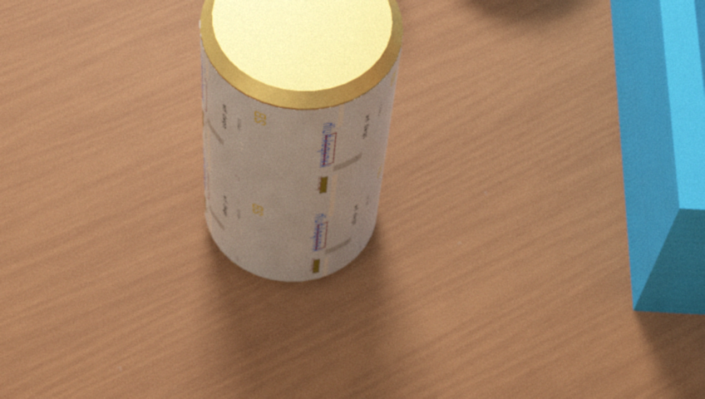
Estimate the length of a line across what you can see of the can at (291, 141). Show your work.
Actual span ≈ 6.4 cm
Opposite edges: (203, 141), (387, 141)
Span in pixels = 387 - 203 = 184 px
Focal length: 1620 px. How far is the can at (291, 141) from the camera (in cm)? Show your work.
Depth = focal length * actual span / span in pixels = 1620 * 6.4 / 184 = 56.3 cm
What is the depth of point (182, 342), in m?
0.59
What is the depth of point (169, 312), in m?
0.60
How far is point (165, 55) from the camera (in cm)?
66.2
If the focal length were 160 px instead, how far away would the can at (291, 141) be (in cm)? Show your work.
Depth = focal length * actual span / span in pixels = 160 * 6.4 / 184 = 5.6 cm
